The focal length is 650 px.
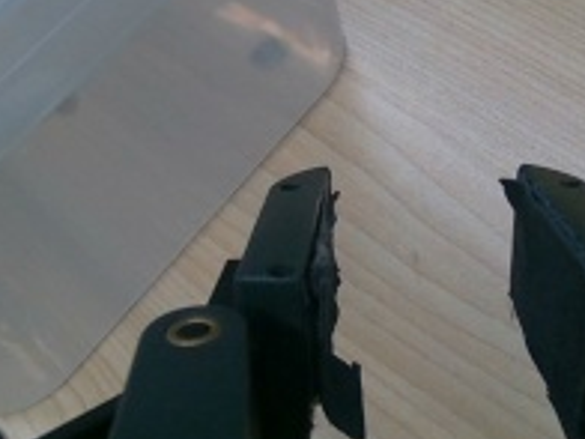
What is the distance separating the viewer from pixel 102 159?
15.7 centimetres

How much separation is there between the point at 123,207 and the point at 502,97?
12.3cm

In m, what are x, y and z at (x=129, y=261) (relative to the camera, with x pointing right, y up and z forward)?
(-0.046, -0.012, 0.193)

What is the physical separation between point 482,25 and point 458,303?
0.100 m

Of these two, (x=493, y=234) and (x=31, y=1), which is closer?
(x=31, y=1)

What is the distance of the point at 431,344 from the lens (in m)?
0.185

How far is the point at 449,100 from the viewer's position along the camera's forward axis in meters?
0.212

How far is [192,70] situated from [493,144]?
99 mm

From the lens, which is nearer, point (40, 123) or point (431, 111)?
point (40, 123)

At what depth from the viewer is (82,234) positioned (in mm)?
169

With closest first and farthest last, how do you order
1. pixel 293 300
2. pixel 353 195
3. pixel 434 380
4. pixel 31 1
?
pixel 293 300
pixel 31 1
pixel 434 380
pixel 353 195

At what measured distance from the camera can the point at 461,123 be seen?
0.207m

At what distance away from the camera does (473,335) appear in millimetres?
184

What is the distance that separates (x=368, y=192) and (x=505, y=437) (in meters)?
0.082

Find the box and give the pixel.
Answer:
(40,85)

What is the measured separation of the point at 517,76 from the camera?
0.685 feet

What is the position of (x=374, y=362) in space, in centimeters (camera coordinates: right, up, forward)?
(2.4, -4.1, 18.7)

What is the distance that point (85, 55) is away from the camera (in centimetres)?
12.9
